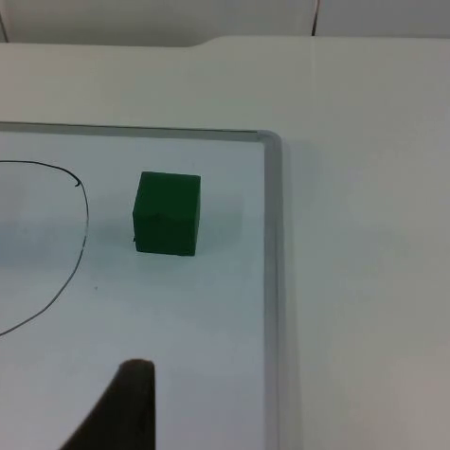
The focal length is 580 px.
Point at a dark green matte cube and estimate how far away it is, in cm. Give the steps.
Pixel: (167, 213)
Edges: (162, 254), (169, 174)
Apparent size = sqrt((169 - 162)^2 + (254 - 174)^2) = 80 px
True size ≈ 6.7 cm
Distance from the camera = focal length * true size / apparent size = 580 * 6.7 / 80 = 48.6 cm
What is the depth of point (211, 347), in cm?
42.7
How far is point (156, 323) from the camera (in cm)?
44.2
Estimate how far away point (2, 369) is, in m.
0.422
